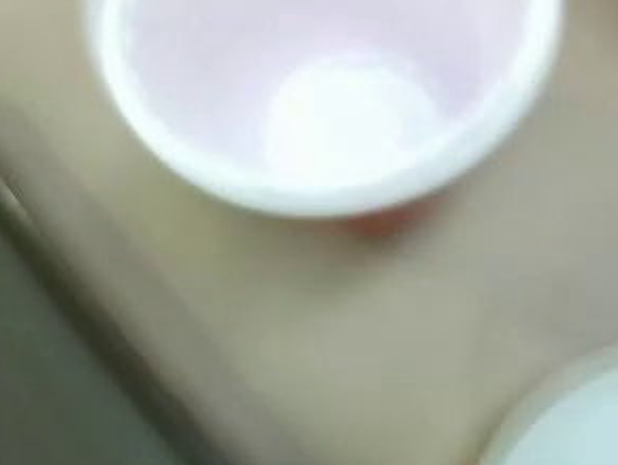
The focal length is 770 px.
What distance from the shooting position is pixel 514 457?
235 millimetres

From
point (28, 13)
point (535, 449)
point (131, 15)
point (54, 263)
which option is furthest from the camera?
point (28, 13)

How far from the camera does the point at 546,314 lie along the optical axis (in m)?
0.246

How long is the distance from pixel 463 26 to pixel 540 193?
0.069m

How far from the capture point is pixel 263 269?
261mm

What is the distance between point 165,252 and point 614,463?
0.169 metres

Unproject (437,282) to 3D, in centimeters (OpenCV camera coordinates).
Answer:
(4.3, 1.6, 25.3)

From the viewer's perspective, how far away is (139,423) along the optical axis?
0.830ft

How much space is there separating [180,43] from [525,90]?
90 mm

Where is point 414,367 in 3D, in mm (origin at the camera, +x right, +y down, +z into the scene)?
(35, 44, 248)

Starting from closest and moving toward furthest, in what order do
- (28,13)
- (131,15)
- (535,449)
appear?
(131,15) < (535,449) < (28,13)

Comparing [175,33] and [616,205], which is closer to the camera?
[175,33]

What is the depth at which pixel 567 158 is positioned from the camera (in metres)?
0.256

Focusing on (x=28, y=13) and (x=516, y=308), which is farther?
(x=28, y=13)

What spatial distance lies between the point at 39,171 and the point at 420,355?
0.508ft

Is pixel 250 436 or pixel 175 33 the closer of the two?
pixel 175 33

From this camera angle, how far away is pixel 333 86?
0.270 m

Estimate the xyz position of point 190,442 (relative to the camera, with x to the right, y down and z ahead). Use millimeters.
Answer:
(-39, 69, 246)

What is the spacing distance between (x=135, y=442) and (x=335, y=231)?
0.326 ft

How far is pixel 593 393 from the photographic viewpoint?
0.239m

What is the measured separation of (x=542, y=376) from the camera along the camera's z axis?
24.3 centimetres

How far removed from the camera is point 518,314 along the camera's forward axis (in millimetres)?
248

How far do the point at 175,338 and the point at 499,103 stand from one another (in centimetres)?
15.0
